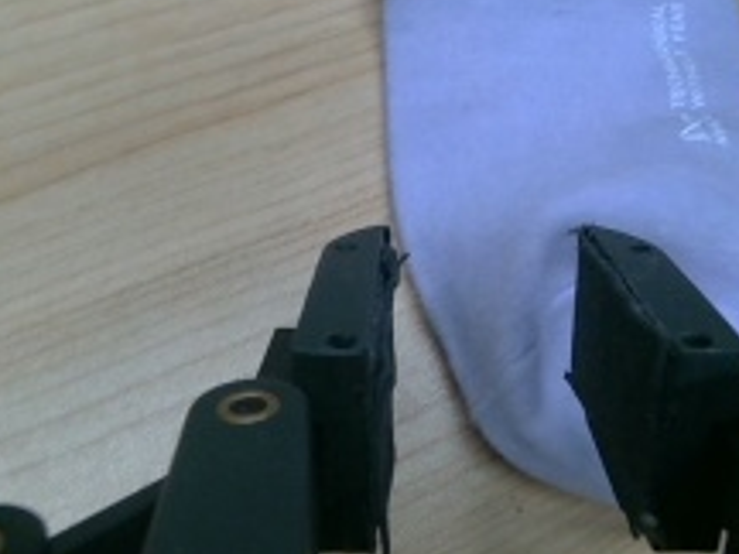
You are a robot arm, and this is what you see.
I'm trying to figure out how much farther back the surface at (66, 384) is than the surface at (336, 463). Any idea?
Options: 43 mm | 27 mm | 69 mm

43 mm

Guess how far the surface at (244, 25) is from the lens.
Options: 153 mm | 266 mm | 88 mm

153 mm

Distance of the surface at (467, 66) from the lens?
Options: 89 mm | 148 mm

148 mm

